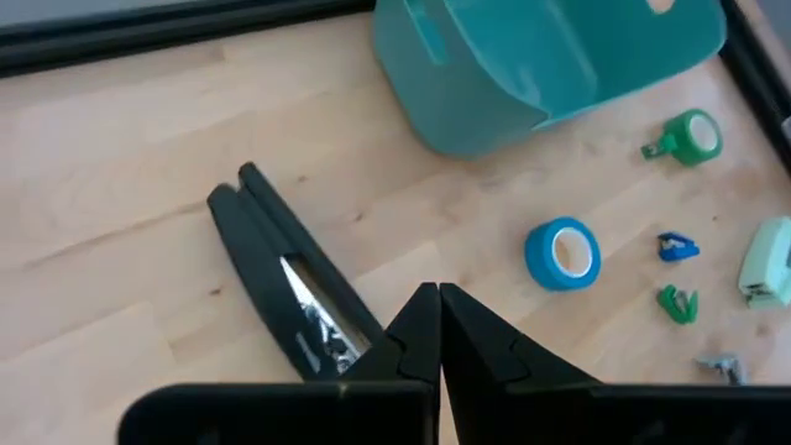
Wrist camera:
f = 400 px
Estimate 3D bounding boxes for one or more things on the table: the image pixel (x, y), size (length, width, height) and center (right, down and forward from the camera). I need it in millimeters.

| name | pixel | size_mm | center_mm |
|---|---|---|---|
| blue tape roll | [561, 254] | [62, 60, 24] | [142, 29, 346] |

